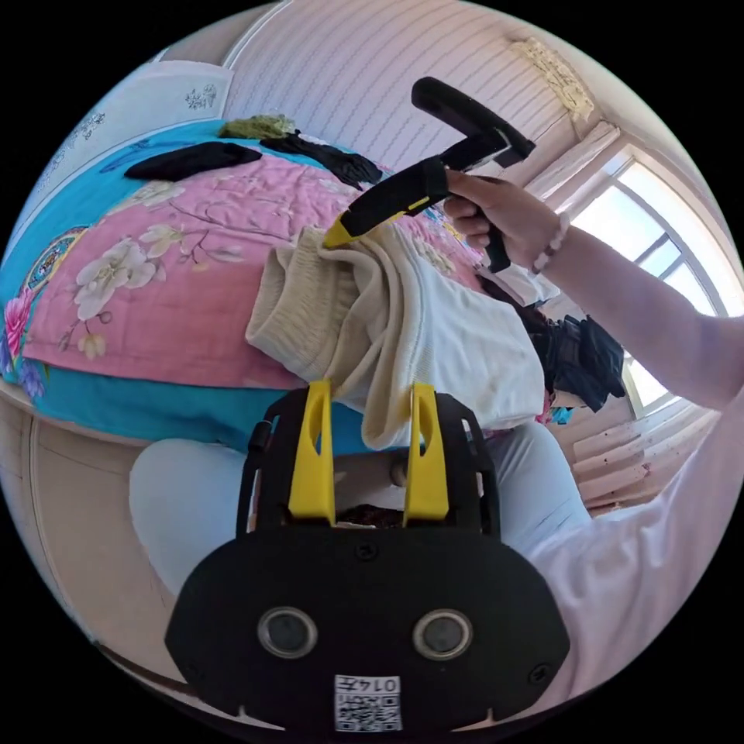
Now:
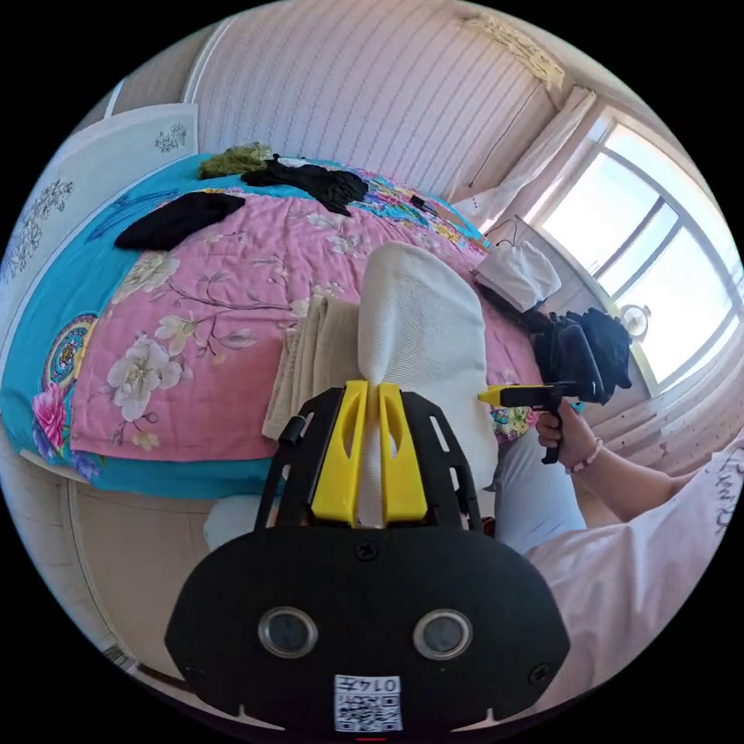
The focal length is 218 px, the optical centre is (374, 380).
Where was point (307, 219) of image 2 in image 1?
[319, 182]
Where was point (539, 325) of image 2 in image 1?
[537, 326]
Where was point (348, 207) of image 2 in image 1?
[360, 184]
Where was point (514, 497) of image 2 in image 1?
[511, 489]
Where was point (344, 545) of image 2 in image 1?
on the gripper
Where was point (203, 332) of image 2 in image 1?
[190, 242]
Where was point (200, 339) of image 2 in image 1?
[185, 247]
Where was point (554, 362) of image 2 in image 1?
[551, 362]
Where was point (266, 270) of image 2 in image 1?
[272, 207]
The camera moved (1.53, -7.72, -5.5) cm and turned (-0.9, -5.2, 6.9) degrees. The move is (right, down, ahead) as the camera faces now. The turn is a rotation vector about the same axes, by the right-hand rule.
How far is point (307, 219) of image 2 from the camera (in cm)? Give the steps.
In image 1: (319, 182)
Lens distortion: too large to triangulate
Estimated depth ≈ 50.0 cm
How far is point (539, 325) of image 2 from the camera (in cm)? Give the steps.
In image 1: (537, 326)
Lens distortion: too large to triangulate
Estimated depth ≈ 62.8 cm
